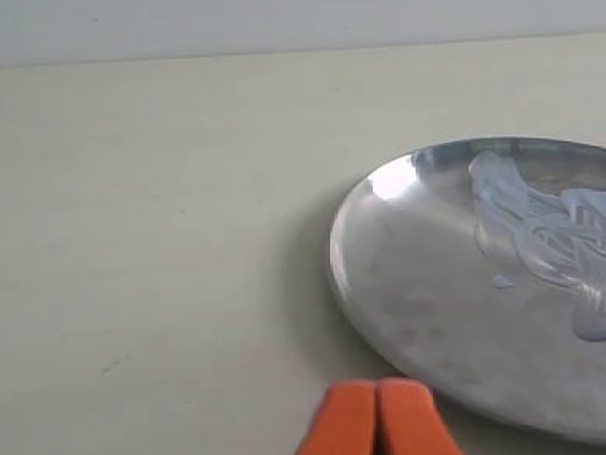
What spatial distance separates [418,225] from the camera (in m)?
0.446

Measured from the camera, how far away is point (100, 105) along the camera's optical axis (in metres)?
0.585

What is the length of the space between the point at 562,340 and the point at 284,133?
262 mm

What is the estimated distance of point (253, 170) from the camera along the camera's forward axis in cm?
51.2

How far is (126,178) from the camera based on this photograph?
19.76 inches

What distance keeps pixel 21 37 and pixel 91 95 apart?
0.263 ft

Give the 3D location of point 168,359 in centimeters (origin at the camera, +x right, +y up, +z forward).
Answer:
(-6.1, -6.1, 36.8)

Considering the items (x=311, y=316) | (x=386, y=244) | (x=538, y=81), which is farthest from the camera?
(x=538, y=81)

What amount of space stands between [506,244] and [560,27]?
1.194ft

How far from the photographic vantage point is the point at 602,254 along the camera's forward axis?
41.6cm

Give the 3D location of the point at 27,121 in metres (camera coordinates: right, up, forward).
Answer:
(-0.188, 0.073, 0.563)

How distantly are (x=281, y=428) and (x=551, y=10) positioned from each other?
51.7cm

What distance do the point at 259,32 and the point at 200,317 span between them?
0.341 metres

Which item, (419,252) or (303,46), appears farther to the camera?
(303,46)

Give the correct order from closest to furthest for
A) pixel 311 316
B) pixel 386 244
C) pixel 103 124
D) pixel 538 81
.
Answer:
pixel 311 316, pixel 386 244, pixel 103 124, pixel 538 81

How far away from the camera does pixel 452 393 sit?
1.106 feet

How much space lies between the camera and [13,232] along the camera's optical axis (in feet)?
1.489

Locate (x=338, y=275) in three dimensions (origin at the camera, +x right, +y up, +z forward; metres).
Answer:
(0.018, -0.024, 0.399)

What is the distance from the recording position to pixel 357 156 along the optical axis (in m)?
0.527

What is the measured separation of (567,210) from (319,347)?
0.182m

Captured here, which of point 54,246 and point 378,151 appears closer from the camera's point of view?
point 54,246

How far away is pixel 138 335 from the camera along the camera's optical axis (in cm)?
38.2

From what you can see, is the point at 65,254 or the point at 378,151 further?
the point at 378,151
